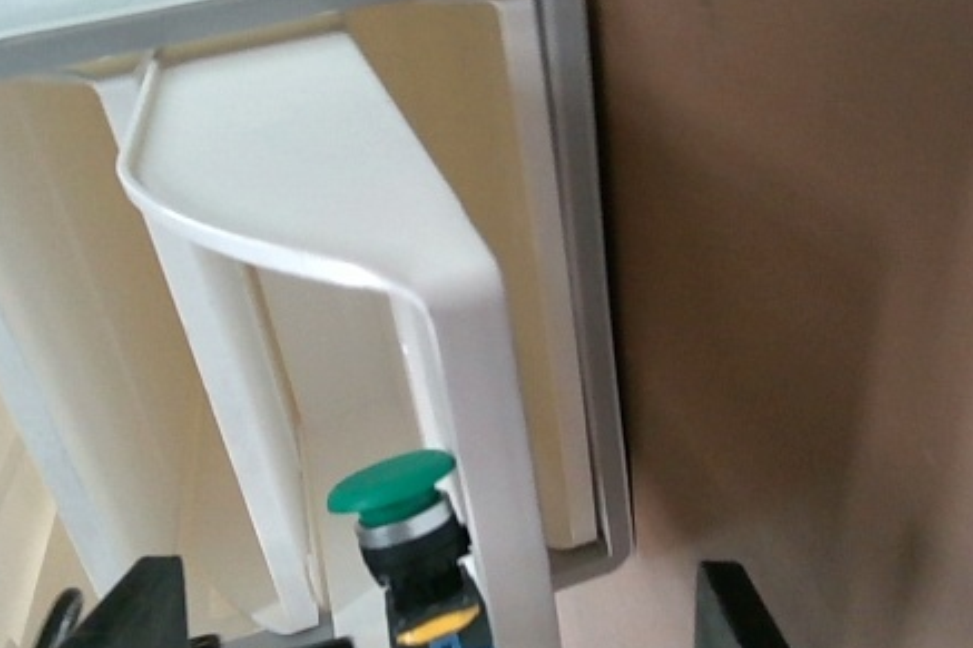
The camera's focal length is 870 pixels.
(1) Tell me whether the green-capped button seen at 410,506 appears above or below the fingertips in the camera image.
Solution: above
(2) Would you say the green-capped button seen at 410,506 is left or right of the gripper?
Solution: left
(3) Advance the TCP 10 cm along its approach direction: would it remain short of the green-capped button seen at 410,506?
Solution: no
